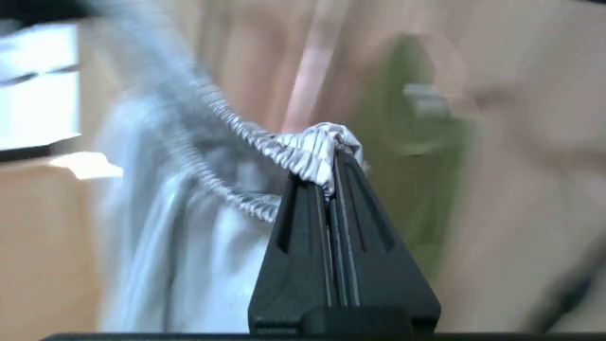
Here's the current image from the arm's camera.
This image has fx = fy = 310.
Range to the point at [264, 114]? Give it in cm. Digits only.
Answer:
75
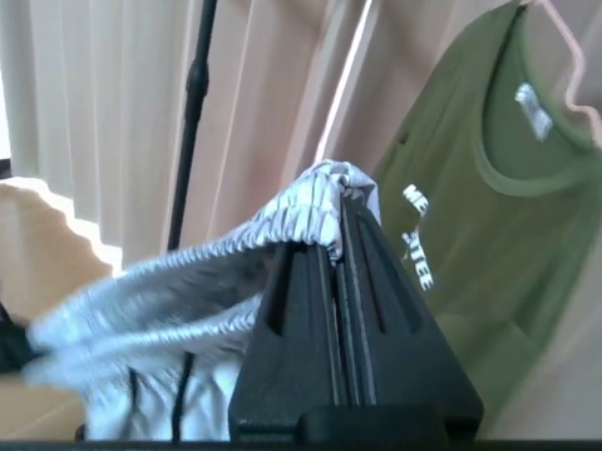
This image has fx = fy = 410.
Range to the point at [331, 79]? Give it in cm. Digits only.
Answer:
66
